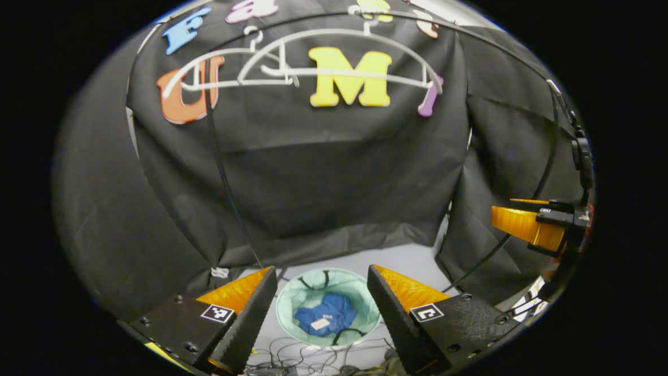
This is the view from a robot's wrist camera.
| viewer distance to the blue garment at (326, 317) | 0.477m |
| the pale floor at (411, 259) or pixel (410, 71) nearer camera | pixel (410, 71) |
| pixel (340, 257) observed depth | 1.143m |
